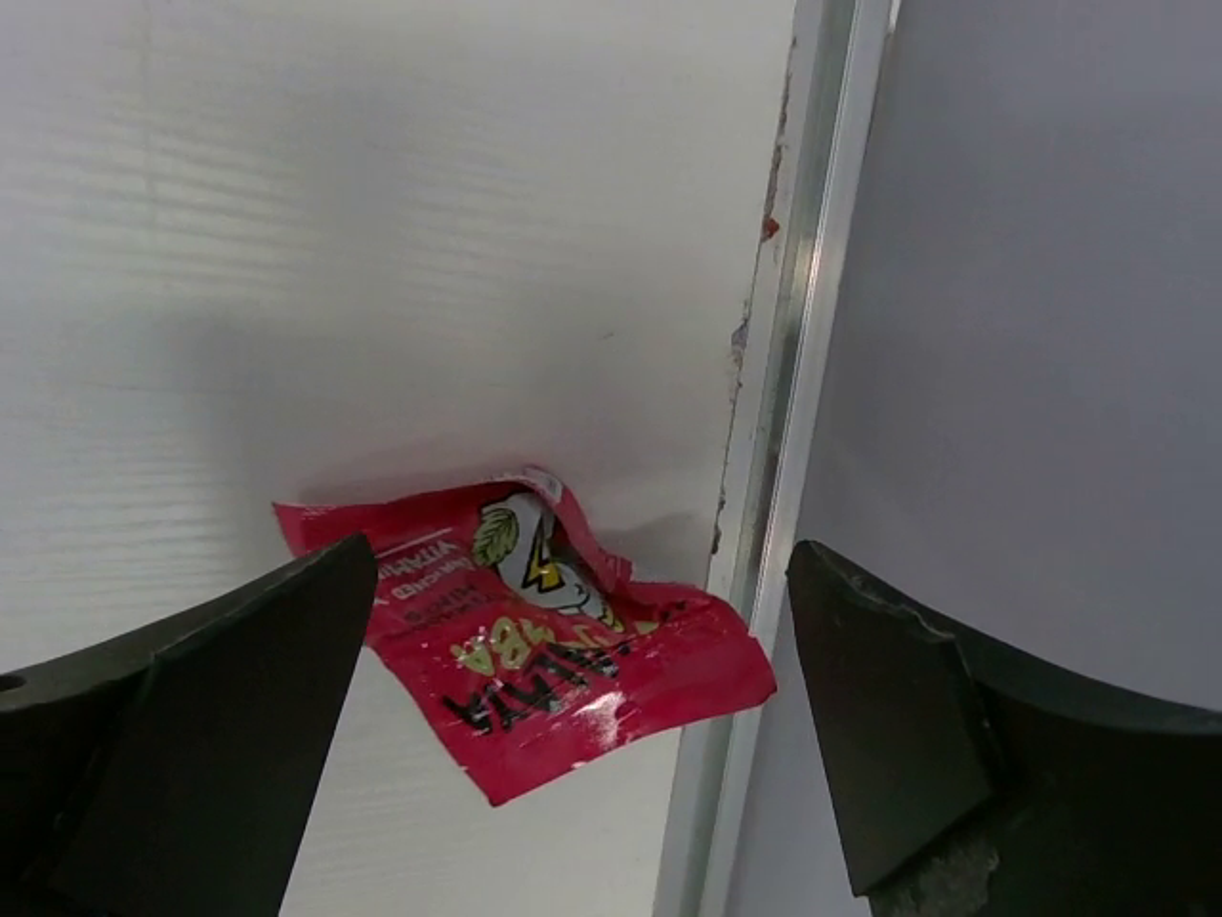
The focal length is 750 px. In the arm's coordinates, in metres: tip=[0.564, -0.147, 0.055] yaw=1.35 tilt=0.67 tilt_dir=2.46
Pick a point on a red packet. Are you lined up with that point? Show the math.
Red packet: at (526, 640)
Where the gripper would land if lowered straight down: (561, 529)
Offset right in the image ≈ -0.009 m
Offset up in the image ≈ -0.022 m
Image right, in the arm's axes = (cos(yaw), sin(yaw)) = (cos(1.35), sin(1.35)) = (0.219, 0.976)
Image up, in the arm's axes = (-sin(yaw), cos(yaw)) = (-0.976, 0.219)
Move = offset right × image right + offset up × image up = -0.009 × (0.219, 0.976) + (-0.022) × (-0.976, 0.219) = (0.020, -0.014) m
Target = tip + move = (0.564, -0.147) + (0.020, -0.014) = (0.584, -0.161) m
Length of the move = √(0.020² + (-0.014)²) = 0.024 m
Lined up (within 0.02 m)? 0.024 ≥ 0.02, so no
